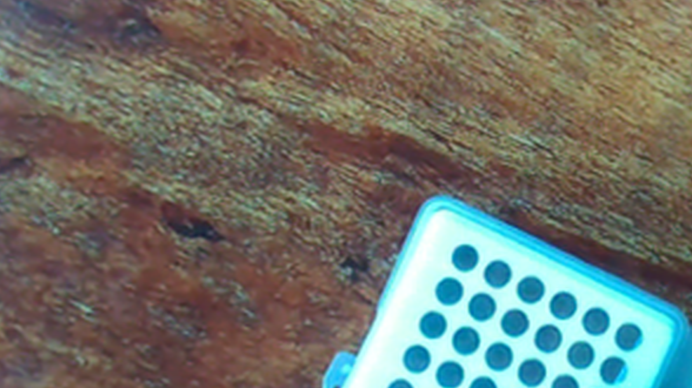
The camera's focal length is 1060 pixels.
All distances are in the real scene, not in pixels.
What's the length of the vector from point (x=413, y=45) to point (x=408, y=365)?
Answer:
approximately 4.6 inches
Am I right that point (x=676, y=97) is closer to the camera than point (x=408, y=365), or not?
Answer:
no
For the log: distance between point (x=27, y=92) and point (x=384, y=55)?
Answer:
approximately 4.7 inches
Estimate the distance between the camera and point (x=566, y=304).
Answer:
approximately 11.9 inches
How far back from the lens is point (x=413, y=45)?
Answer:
approximately 14.4 inches
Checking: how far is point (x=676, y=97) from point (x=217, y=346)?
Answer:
approximately 7.0 inches
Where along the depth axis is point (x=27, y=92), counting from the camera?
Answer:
approximately 15.0 inches
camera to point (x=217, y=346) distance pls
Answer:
approximately 14.6 inches
